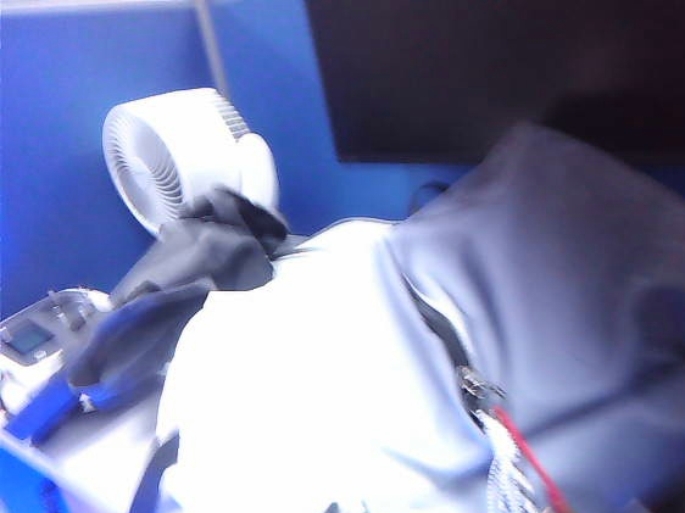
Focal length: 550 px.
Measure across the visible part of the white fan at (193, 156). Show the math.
True span ≈ 24.2 cm
Edge pixels: (111, 173), (264, 143)
Span in pixels = √((264 - 111)² + (173 - 143)²) = 156 px
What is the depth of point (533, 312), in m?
0.359
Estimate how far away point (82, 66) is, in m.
0.841
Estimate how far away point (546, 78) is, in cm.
56.7
